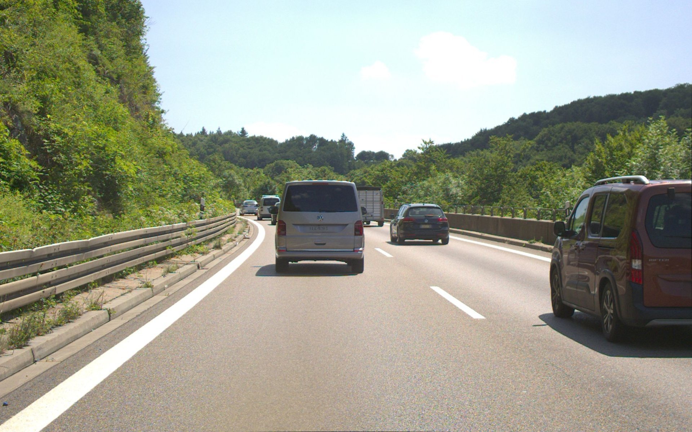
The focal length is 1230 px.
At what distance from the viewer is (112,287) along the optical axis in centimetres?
1878

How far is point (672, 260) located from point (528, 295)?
325 inches

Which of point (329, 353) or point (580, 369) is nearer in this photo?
point (580, 369)

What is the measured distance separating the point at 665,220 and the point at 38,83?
69.5 ft

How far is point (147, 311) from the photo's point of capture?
1670 cm

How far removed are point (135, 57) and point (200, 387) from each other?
207ft

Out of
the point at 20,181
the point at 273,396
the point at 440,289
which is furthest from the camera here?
the point at 20,181

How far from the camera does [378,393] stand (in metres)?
9.77

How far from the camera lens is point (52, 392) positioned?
976 cm

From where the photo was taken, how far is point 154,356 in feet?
39.5

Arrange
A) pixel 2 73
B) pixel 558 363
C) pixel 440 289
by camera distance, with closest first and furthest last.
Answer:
pixel 558 363 → pixel 440 289 → pixel 2 73

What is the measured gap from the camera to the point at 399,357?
1203 centimetres

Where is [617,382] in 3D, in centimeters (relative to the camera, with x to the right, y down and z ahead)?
(235, 146, 1058)

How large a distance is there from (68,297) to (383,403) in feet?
24.9

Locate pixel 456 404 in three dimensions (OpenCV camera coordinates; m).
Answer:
(0.86, 1.46, 9.40)

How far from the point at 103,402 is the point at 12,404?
2.18ft

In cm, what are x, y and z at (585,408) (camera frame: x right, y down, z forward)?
(181, 146, 925)

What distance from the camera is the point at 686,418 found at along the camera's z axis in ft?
29.1

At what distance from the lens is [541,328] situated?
49.3 ft

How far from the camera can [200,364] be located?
1144cm

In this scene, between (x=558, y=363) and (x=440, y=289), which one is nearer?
(x=558, y=363)

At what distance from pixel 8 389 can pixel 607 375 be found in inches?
202
